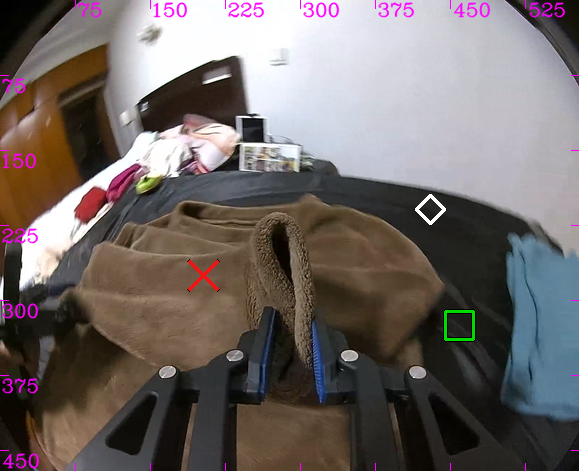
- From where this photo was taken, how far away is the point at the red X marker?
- 0.17 m
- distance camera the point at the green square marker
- 0.18 m
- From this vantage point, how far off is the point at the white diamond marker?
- 0.33 m
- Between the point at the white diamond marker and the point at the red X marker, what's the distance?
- 0.37 m
